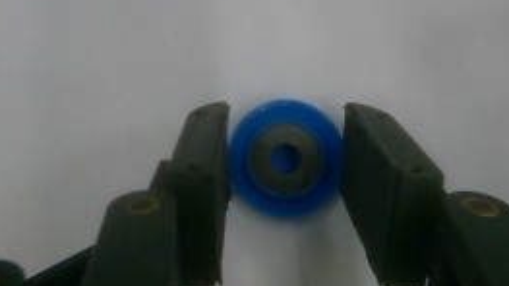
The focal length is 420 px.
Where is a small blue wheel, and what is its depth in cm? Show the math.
Position in the image: (285, 159)
Endpoints: (285, 101), (285, 217)
Size in pixels = 217 - 101 = 116 px
Real size ≈ 2.5 cm
Depth = focal length · real size / size in pixels = 420 · 2.5 / 116 = 9.1 cm
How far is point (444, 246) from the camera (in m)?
0.064
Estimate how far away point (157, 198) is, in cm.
6.8
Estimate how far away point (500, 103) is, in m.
0.114
